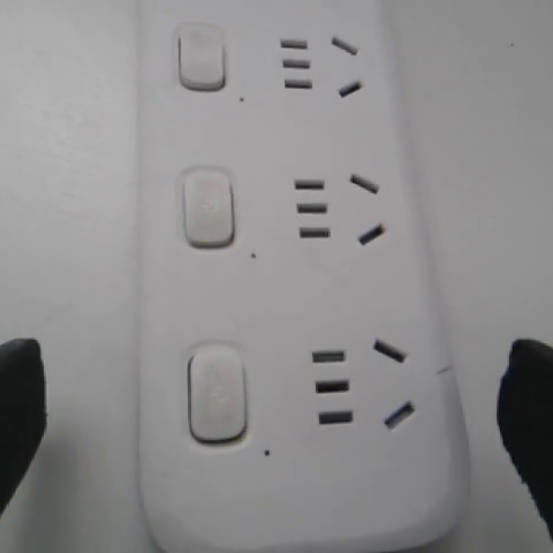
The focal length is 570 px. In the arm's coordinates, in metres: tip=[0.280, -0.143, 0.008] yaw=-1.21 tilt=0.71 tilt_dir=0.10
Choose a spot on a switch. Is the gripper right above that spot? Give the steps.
Switch: at (218, 415)
Where the gripper would land: (281, 401)
Offset right in the picture ≈ -0.013 m
Offset up in the picture ≈ -0.004 m
Picture right, in the arm's axes = (cos(yaw), sin(yaw)) = (cos(-1.21), sin(-1.21)) = (0.353, -0.936)
Picture up, in the arm's axes = (-sin(yaw), cos(yaw)) = (0.936, 0.353)
Move = offset right * picture right + offset up * picture up = -0.013 * (0.353, -0.936) + (-0.004) * (0.936, 0.353) = (-0.008, 0.011) m
Goal = tip + move = (0.280, -0.143) + (-0.008, 0.011) = (0.272, -0.132) m
Length of the move = sqrt((-0.008)^2 + 0.011^2) = 0.014 m
Lined up (within 0.02 m)? 0.014 < 0.02, so yes
